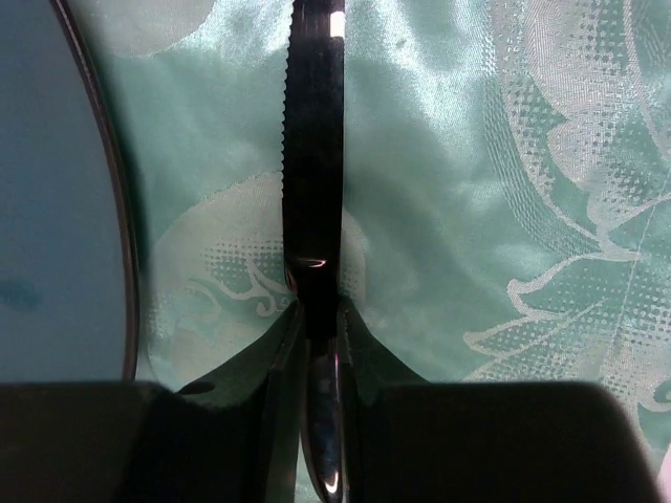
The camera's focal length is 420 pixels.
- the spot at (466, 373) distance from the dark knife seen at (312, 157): 92 millimeters
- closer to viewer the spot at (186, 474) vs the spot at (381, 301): the spot at (186, 474)
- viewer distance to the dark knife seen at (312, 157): 127 millimeters
